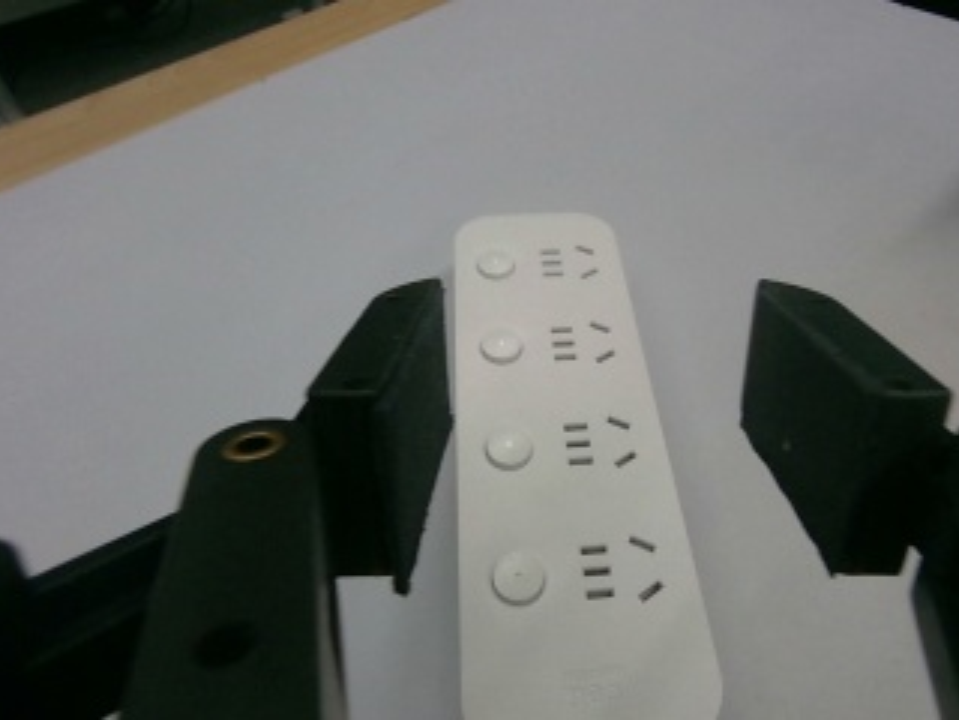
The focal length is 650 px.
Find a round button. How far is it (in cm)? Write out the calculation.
Pixel: (516, 571)
Edge pixels: (492, 579), (543, 579)
Size in the image = 543 - 492 = 51 px
Actual size ≈ 1.4 cm
Depth = focal length * actual size / size in the image = 650 * 1.4 / 51 = 17.8 cm
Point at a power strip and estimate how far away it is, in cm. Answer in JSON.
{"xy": [588, 640], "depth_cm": 17.3}
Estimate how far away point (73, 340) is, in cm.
27.6
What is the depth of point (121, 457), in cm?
24.0
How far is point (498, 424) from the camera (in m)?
0.216
